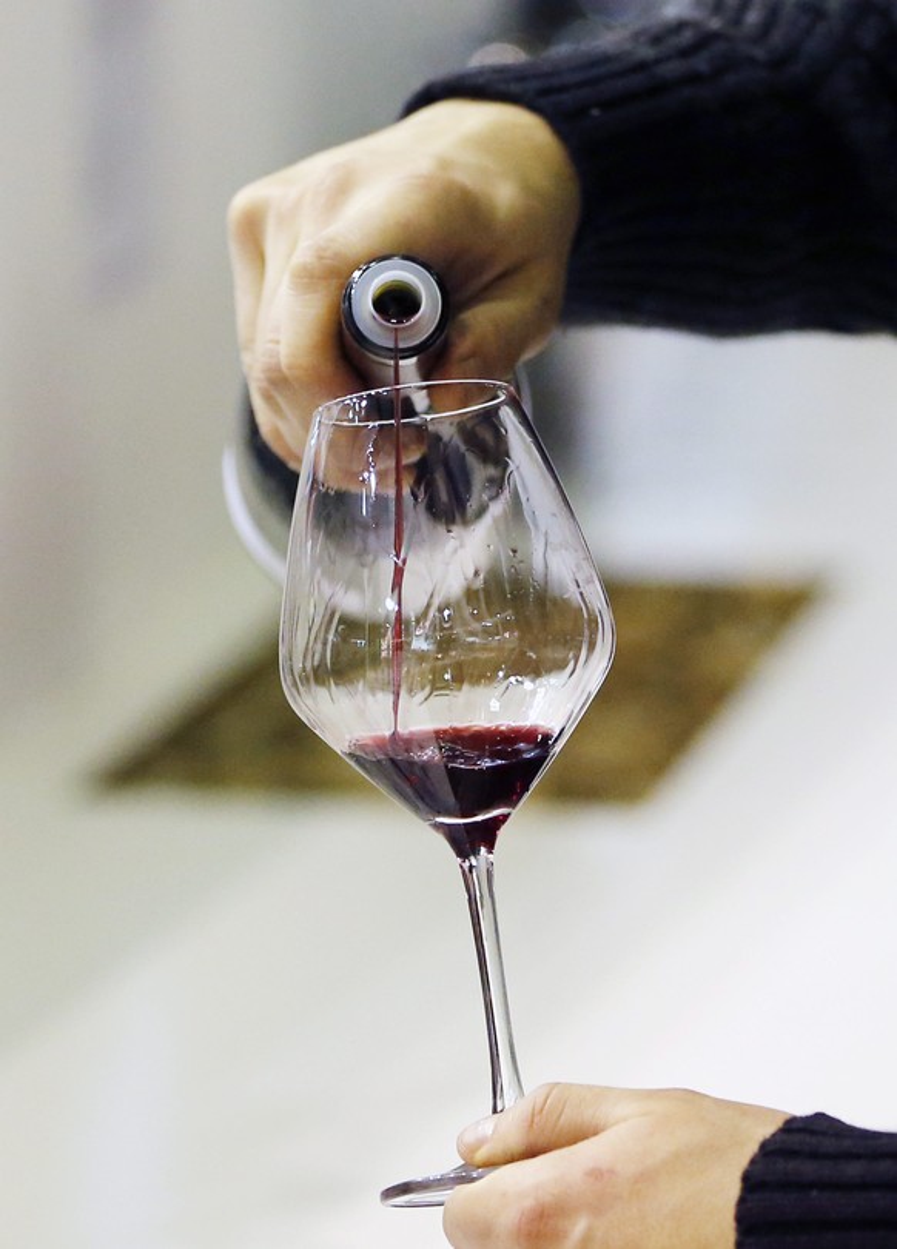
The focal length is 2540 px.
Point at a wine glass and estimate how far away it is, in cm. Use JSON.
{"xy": [441, 633], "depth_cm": 72.6}
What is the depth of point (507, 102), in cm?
93.9
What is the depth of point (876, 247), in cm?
107.1
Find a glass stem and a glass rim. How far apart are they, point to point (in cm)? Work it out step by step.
Glass stem: pixel (492, 978), depth ≈ 72.6 cm
Glass rim: pixel (364, 396), depth ≈ 74.0 cm
Offset across the image ≈ 17.2 cm
Depth offset = 74.0 − 72.6 = 1.4 cm
Total distance = √(offset across the image² + depth offset²) = √(17.2² + 1.4²) = 17.3 cm
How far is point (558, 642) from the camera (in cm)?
73.3
